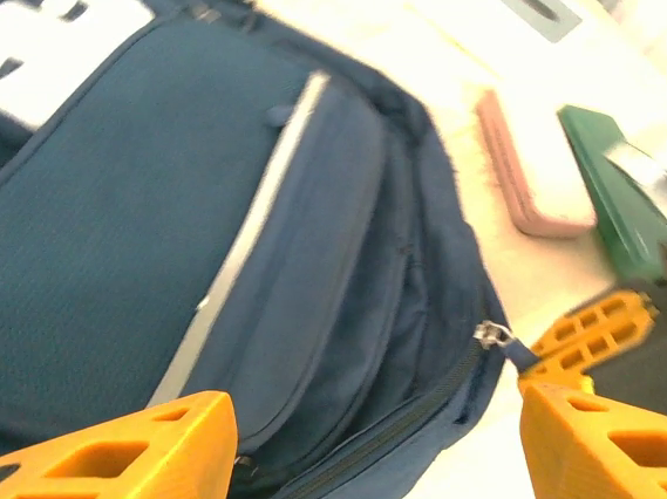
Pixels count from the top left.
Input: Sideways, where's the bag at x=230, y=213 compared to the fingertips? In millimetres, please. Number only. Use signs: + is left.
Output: +73
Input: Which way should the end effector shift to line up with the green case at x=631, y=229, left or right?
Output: right
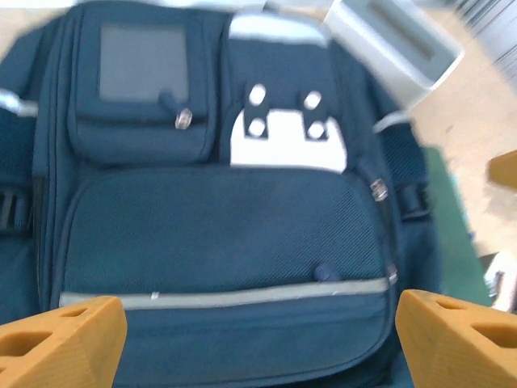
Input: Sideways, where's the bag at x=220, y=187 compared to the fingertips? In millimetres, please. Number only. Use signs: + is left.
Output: +30
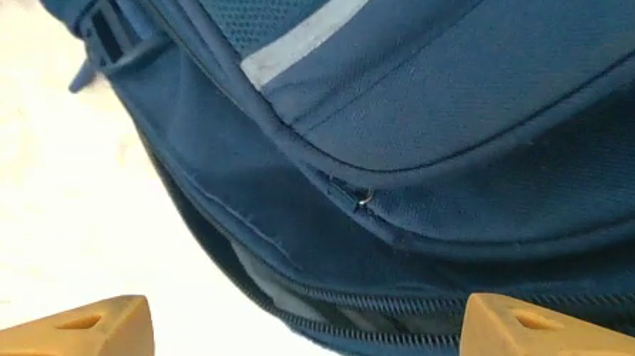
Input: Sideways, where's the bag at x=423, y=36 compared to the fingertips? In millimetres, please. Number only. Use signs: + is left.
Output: -26
